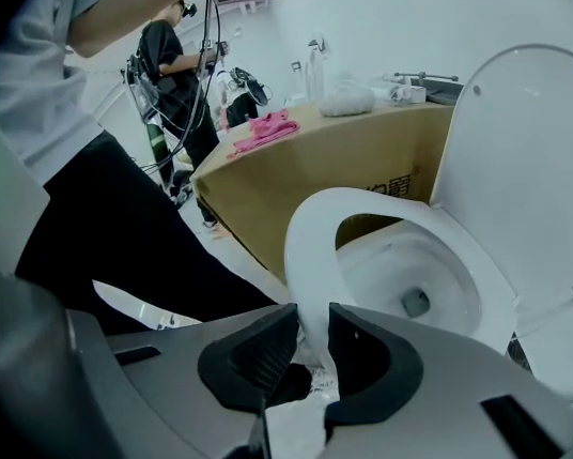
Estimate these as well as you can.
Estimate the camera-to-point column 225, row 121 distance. 108.2 inches
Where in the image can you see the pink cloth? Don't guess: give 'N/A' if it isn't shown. column 264, row 128
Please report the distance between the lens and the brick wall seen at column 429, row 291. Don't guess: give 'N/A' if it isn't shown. N/A
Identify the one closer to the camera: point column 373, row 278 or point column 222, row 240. Point column 373, row 278
